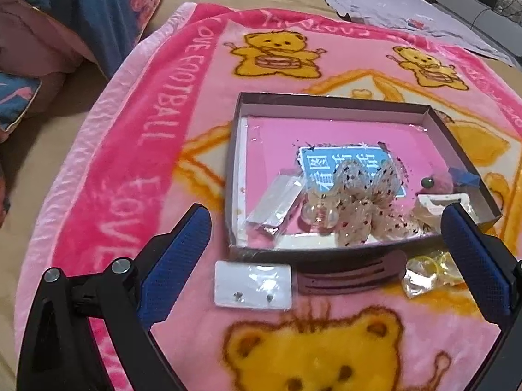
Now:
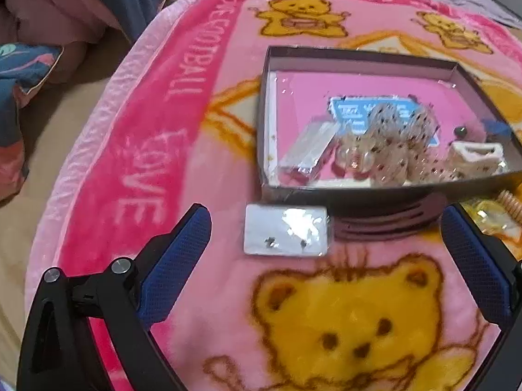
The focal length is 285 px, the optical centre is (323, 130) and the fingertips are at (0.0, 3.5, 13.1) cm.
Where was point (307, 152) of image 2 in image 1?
[274, 209]
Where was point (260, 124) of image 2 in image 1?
[229, 176]
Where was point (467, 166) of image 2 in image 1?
[432, 218]
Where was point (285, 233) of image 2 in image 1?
[252, 289]
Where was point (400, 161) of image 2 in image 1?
[364, 219]
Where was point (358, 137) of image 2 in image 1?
[324, 194]
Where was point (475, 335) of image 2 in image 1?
[433, 379]
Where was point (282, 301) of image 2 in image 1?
[251, 349]
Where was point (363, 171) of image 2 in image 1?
[328, 226]
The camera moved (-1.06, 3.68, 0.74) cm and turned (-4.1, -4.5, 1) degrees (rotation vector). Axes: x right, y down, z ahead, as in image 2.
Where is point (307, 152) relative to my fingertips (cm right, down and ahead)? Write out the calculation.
Same point in image 1: (274, 209)
Lens distortion: too large to triangulate
Depth ≈ 26.7 cm
Right of the camera = (x - centre x) · depth / focal length = (307 - 323) · 26.7 / 285 = -1.5 cm
Down from the camera = (y - centre y) · depth / focal length = (152 - 130) · 26.7 / 285 = 2.1 cm
From the fingertips = (right, down, depth) - fingertips = (-1.5, 2.1, 26.7) - (0.0, 3.5, 13.1) = (-1.5, -1.4, 13.6) cm
Between the fingers? no
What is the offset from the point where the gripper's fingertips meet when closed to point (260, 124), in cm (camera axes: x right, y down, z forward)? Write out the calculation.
Same point in image 1: (229, 176)
Lens distortion: too large to triangulate
Depth ≈ 26.5 cm
Right of the camera ≈ -6.0 cm
Down from the camera ≈ -0.5 cm
From the fingertips = (right, down, depth) - fingertips = (-6.0, -0.5, 26.5) - (0.0, 3.5, 13.1) = (-6.0, -4.0, 13.4) cm
Between the fingers? no
